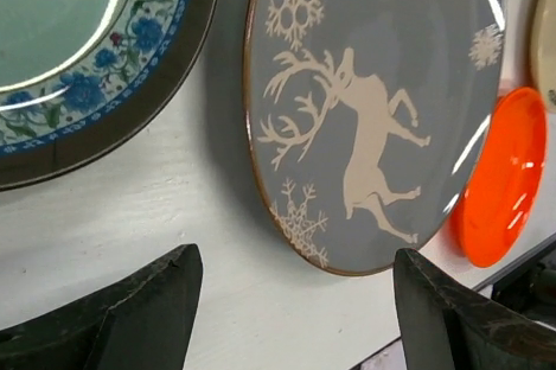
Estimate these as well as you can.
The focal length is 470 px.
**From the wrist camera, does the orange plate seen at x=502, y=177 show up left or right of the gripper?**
Right

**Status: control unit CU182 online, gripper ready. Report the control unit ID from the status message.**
CU182

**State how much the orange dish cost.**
Can't tell from the photo.

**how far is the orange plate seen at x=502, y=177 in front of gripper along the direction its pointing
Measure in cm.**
Around 19.3 cm

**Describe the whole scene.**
Several plates and dishes lie on a white surface, including a grey one with a pale deer and snowflakes, a green one with a blue floral border, and a bright orange one. Two dark gripper fingers reach in from the bottom of the view.

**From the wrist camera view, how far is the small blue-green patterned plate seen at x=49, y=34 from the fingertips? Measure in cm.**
Around 10.0 cm

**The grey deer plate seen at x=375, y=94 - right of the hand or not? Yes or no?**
Yes

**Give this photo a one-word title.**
Tableware

